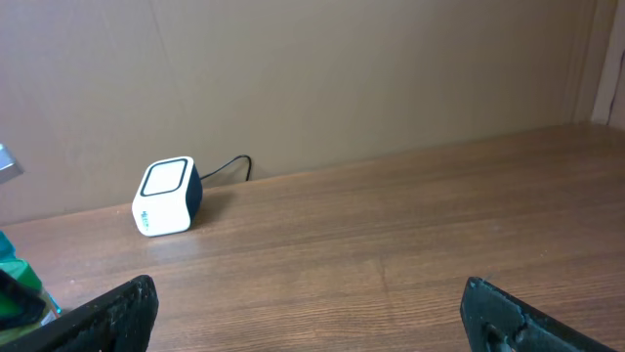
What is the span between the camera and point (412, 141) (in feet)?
2.054

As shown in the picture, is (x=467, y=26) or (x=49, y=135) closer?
(x=467, y=26)

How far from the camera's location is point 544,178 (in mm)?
459

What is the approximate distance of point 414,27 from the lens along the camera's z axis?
0.535 m

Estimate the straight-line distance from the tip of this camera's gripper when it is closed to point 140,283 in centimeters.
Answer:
4.7

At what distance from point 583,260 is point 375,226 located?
8.62 inches

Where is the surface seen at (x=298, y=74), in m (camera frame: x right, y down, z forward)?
(-0.020, -0.179, 0.565)

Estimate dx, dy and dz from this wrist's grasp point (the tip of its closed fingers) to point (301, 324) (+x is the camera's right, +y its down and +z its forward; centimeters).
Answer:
(-0.8, 11.1, 21.4)

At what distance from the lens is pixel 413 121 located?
0.608 metres

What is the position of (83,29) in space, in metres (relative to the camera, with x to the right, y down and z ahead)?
(-0.379, -0.243, 0.526)

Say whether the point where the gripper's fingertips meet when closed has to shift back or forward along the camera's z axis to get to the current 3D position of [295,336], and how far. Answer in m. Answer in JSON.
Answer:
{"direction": "forward", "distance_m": 0.201}

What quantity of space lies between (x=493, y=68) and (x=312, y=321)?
0.536 metres

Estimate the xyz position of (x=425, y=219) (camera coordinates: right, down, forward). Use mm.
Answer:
(155, 59, 423)

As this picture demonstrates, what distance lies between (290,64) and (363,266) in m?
0.369

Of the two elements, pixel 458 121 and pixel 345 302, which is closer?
pixel 345 302

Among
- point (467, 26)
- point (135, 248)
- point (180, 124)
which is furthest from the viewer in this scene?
point (180, 124)

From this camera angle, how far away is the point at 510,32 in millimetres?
542

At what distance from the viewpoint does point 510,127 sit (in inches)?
24.27

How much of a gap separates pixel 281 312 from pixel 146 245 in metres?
0.283

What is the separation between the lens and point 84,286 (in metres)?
0.426

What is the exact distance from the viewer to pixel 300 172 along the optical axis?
649mm

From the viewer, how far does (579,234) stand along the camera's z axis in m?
0.350

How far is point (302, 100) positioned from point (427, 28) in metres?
0.246

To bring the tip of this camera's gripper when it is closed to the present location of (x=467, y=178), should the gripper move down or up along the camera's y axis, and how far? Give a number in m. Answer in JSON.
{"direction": "up", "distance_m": 0.029}

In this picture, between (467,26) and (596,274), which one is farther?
(467,26)

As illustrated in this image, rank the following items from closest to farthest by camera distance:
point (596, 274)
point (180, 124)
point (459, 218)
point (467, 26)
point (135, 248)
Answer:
1. point (596, 274)
2. point (459, 218)
3. point (135, 248)
4. point (467, 26)
5. point (180, 124)

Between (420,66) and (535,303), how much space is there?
1.370 ft
